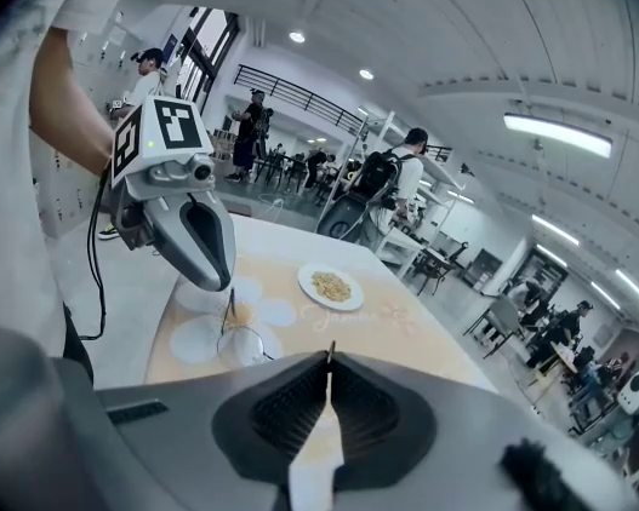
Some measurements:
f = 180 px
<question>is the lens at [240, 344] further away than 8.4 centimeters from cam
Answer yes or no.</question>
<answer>Yes.</answer>
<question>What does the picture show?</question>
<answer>A gripper's wide-angle view of a table with a plate of food and a glass, beside another hand-held gripper, in a large room with several people.</answer>
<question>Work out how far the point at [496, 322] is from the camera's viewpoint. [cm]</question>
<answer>Approx. 159.2 centimeters.</answer>
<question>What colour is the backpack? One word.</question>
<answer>Black</answer>
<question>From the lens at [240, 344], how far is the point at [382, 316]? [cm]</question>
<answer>Approx. 29.2 centimeters.</answer>
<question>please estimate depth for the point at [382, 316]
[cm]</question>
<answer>Approx. 37.4 centimeters.</answer>
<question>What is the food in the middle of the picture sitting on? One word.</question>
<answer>Plate</answer>
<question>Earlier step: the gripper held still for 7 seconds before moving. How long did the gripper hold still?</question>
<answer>7 seconds</answer>
